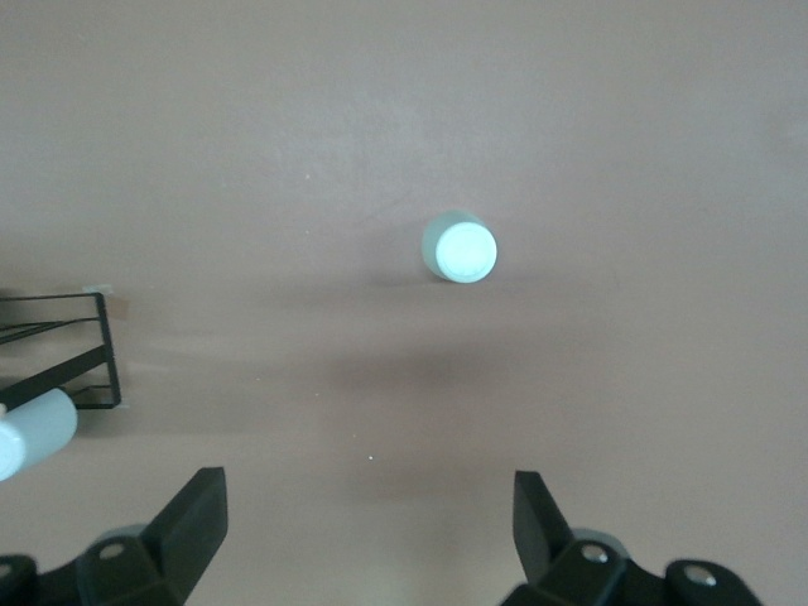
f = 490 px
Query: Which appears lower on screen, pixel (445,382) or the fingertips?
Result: The fingertips
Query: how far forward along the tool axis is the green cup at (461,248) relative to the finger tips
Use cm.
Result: 29cm
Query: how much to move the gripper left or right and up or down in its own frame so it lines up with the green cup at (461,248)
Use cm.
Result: Right by 6cm, up by 8cm
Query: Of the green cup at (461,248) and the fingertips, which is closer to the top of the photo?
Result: The green cup at (461,248)
